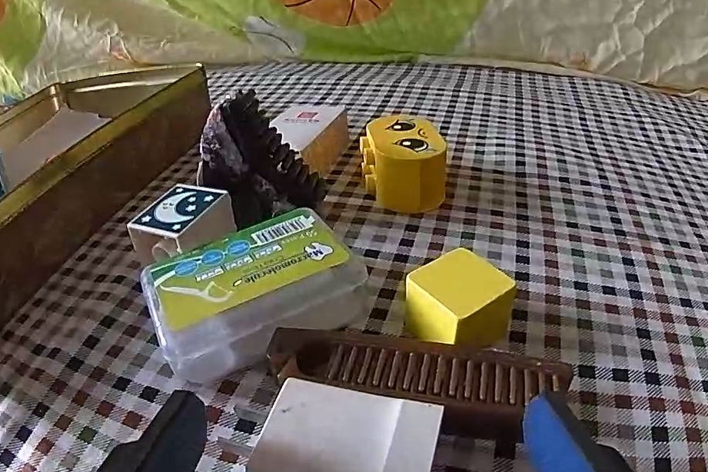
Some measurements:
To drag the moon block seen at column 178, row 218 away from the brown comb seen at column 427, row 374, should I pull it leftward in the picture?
Yes
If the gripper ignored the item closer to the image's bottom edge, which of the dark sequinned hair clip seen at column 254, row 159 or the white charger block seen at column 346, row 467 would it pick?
The dark sequinned hair clip
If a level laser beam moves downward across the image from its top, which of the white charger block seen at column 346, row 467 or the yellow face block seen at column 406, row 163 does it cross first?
The yellow face block
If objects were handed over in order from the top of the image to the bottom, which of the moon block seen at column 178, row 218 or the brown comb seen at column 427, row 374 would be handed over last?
The brown comb
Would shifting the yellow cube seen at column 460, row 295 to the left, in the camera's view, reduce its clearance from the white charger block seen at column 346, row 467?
Yes
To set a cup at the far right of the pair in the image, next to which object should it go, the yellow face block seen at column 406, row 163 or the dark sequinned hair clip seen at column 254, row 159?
The yellow face block
